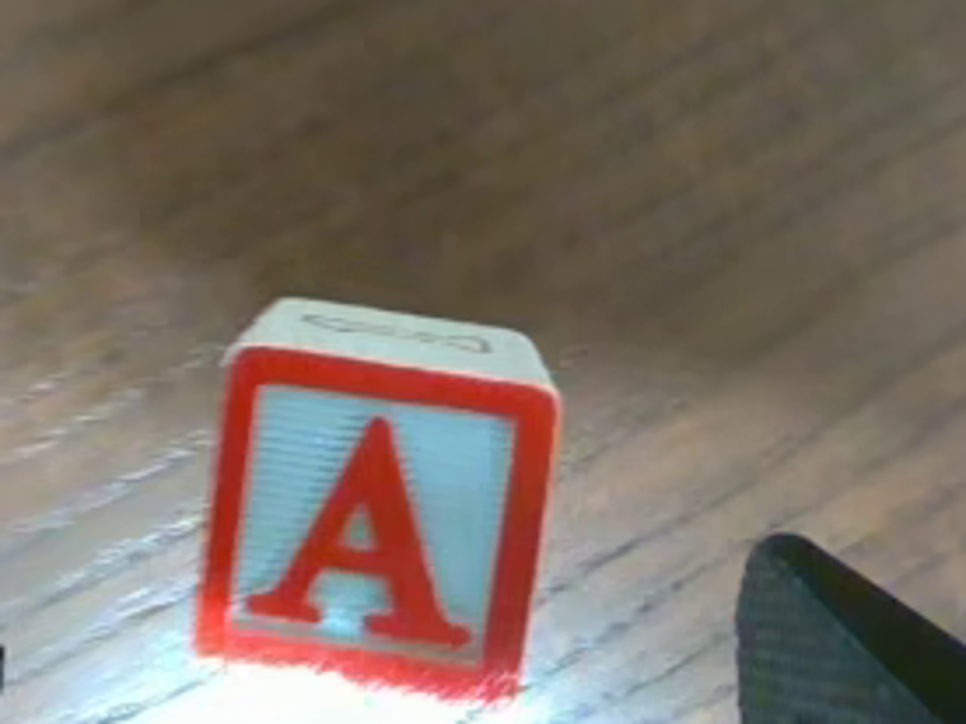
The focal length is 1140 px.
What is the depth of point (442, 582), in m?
0.097
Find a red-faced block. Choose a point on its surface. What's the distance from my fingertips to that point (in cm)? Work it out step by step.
Where the fingertips would meet: pixel (351, 628), depth: about 9.5 cm
Red-faced block: pixel (390, 410), depth: about 9.6 cm
Ahead = object depth - fingertip depth = 9.6 - 9.5 = 0.1 cm
Right of the fingertips: about 0.3 cm
Down from the fingertips: about -1.8 cm
Straight-line distance = sqrt(ahead^2 + right^2 + down^2) = sqrt(0.1^2 + 0.3^2 + (-1.8)^2) = 1.8 cm
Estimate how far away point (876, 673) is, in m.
0.072
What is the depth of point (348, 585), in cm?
9.7
